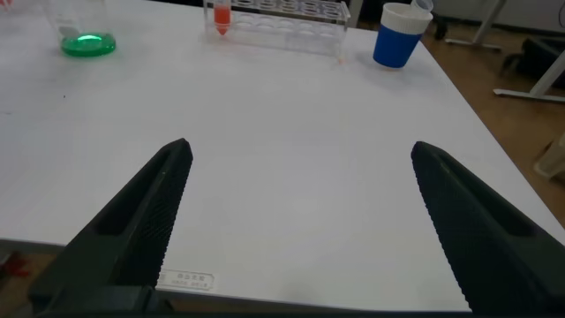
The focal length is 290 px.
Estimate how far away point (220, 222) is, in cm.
25.3
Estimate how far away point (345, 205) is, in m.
0.282
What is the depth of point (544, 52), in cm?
216.5
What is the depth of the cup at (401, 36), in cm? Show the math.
True size ≈ 6.4 cm
Endpoints: (379, 31), (418, 40)
Size in the image = √((418 - 379)² + (40 - 31)²) = 40 px
Distance = focal length × true size / size in the image = 290 × 6.4 / 40 = 46.4 cm
